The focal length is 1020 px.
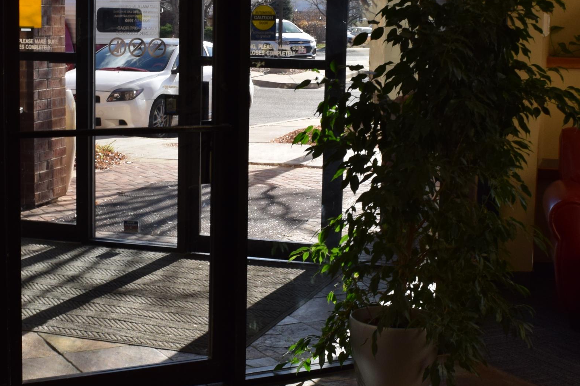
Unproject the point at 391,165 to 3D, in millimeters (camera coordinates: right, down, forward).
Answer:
(375, -103, 3823)

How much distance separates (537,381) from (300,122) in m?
1.50

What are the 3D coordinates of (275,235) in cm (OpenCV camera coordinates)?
(-6, 17, 421)

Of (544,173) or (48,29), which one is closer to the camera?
(48,29)

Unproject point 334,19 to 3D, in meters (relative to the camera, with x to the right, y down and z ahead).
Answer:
(0.18, -0.71, 4.14)

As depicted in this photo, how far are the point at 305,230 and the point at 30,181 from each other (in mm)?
1172

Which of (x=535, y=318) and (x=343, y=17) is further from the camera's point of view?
(x=535, y=318)

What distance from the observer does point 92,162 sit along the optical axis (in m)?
3.81

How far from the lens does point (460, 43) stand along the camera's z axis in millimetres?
3645

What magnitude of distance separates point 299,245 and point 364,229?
16.9 inches

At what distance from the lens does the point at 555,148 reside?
6217 millimetres

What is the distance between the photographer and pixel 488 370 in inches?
177

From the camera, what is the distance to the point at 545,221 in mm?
5669

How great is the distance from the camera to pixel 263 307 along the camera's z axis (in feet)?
13.7

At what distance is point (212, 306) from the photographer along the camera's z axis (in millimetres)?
4071

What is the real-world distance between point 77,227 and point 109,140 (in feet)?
1.15

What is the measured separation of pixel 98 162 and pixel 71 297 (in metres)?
0.52

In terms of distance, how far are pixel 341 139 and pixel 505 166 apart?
0.62 m

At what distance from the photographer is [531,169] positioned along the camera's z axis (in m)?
5.84

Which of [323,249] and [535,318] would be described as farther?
[535,318]

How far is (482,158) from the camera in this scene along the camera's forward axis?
3822 millimetres
